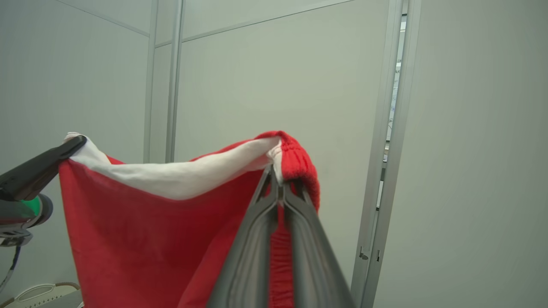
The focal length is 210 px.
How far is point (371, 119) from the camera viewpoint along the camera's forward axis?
52.4 centimetres

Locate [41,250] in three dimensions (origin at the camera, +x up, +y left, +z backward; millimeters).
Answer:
(-300, 718, -608)

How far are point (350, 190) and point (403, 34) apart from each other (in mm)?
390

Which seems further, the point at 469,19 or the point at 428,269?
the point at 428,269

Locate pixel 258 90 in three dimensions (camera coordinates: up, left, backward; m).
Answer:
(0.200, 0.050, -0.682)

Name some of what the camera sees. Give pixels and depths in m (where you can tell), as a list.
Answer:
- cloth stand pale wall panels [274,68]: 0.647 m
- white band [179,175]
- gathered elastic waistband [300,162]

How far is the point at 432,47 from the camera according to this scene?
0.44 m

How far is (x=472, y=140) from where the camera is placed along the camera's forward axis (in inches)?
16.44

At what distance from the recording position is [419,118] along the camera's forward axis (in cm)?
46.6

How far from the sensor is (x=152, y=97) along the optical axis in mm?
907

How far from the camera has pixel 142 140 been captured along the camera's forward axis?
2.870 feet

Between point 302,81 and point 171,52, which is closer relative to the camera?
point 302,81

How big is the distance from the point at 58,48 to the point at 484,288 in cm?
130.3

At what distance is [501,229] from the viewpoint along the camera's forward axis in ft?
1.29

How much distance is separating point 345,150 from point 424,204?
8.48 inches

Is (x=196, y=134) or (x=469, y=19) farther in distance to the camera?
(x=196, y=134)

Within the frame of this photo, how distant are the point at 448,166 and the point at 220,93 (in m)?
0.69

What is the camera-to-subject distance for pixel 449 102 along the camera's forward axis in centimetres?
43.3
